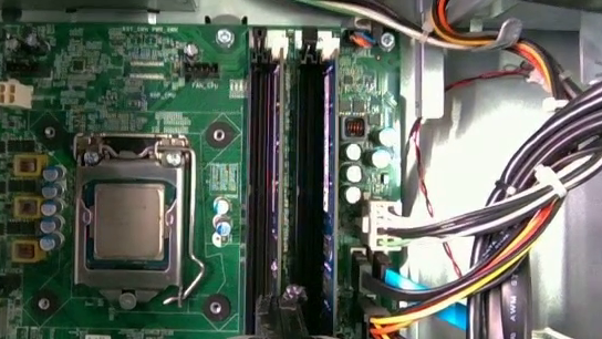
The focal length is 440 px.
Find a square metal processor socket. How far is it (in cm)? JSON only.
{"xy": [128, 209], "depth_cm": 18.7}
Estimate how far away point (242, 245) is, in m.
0.192
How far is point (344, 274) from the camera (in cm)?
18.9
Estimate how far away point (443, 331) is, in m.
0.203
